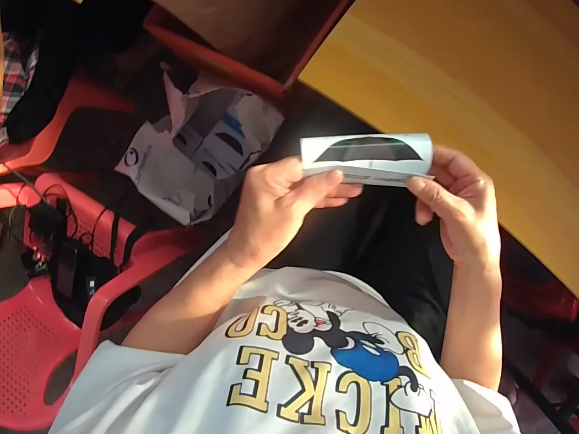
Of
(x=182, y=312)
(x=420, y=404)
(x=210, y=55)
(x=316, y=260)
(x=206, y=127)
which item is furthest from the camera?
(x=206, y=127)

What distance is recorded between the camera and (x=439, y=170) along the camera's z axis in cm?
30.5

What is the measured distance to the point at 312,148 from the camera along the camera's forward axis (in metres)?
0.288

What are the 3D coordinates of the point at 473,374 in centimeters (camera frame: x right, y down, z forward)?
(21.3, 18.4, 32.2)

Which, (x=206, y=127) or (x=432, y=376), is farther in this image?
(x=206, y=127)

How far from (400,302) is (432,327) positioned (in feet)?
0.196

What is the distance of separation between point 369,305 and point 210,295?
0.623 feet

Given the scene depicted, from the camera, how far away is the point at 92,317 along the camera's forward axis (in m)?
0.498

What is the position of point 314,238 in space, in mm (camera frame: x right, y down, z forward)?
(39, 32, 518)

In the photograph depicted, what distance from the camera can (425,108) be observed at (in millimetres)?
364

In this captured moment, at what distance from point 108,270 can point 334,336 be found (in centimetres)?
61.2

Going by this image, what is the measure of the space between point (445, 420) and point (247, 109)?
24.65 inches

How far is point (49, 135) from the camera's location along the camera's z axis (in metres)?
0.666

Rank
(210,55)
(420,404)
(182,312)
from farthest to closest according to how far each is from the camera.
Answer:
1. (210,55)
2. (182,312)
3. (420,404)

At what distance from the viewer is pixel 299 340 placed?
0.275m

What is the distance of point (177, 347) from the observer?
1.094 feet

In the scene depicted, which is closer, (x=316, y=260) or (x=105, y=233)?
(x=316, y=260)

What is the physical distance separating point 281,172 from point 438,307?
11.84 inches

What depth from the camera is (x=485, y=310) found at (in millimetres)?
304

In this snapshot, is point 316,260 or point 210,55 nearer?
point 316,260

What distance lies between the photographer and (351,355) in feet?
0.880

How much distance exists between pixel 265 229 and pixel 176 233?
1.842ft

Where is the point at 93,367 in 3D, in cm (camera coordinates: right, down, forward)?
(-18.8, 14.1, 26.0)
